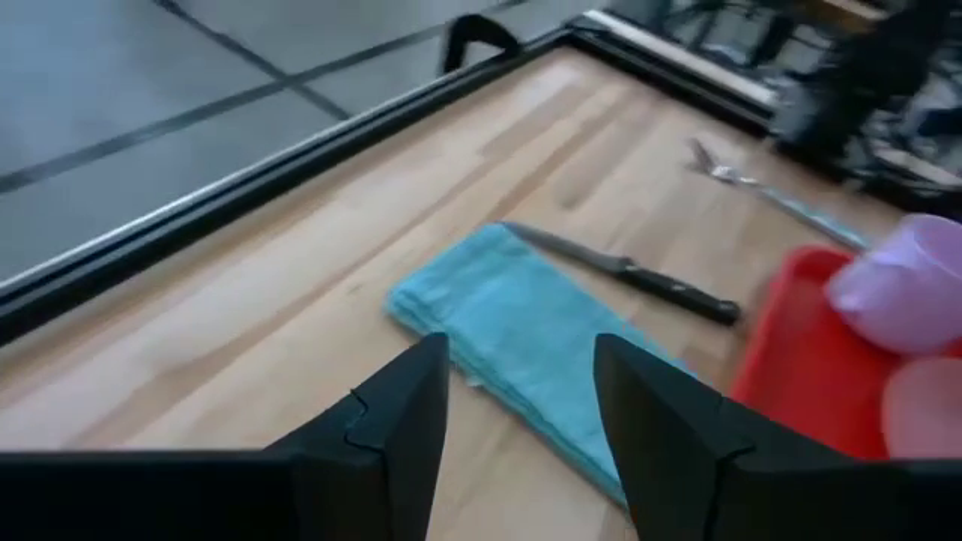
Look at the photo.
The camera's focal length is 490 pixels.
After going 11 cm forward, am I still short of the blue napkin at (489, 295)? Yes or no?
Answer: yes
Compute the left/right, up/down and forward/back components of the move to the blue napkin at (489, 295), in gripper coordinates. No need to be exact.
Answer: It's 0.01 m left, 0.08 m down and 0.23 m forward in the gripper's frame.
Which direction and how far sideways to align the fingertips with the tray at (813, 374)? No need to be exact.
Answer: Should be 0.24 m right.
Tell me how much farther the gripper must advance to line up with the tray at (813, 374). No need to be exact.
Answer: 0.23 m or so.
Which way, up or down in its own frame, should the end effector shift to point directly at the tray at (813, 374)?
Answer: In the tool frame, the vertical direction toward the tray at (813, 374) is down.
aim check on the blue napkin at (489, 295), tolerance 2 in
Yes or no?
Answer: no
